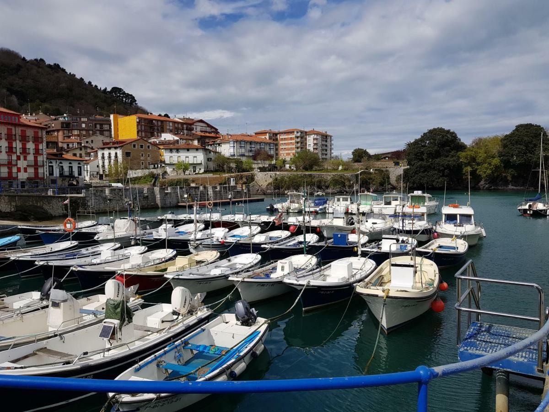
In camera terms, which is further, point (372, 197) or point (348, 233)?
point (372, 197)

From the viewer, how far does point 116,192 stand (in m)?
59.2

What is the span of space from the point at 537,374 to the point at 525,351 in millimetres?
817

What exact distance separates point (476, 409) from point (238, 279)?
32.6ft

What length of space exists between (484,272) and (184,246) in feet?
67.3

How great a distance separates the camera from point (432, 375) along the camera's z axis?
2416mm

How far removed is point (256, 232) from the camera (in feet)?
102

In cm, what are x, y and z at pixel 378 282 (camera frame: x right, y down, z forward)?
(433, 320, 1598)

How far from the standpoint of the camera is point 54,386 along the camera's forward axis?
205cm

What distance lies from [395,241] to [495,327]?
533 inches

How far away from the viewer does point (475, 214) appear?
164 feet

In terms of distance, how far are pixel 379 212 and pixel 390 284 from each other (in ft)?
77.6

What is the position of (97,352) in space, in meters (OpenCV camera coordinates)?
(-4.74, 3.93, 10.27)

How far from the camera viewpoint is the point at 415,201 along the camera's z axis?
48625 millimetres

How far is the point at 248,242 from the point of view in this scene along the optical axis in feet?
85.8

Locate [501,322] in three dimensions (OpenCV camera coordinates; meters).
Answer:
(8.92, 4.55, 15.03)

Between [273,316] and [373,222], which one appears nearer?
[273,316]

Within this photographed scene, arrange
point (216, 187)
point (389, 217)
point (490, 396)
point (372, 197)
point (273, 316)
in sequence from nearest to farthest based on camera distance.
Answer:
1. point (490, 396)
2. point (273, 316)
3. point (389, 217)
4. point (372, 197)
5. point (216, 187)

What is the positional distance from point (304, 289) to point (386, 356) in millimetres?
4174

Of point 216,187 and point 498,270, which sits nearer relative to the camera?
point 498,270

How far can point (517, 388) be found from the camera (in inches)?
396

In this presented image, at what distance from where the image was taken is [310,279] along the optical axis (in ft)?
55.2

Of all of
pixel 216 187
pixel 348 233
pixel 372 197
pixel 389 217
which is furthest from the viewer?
pixel 216 187
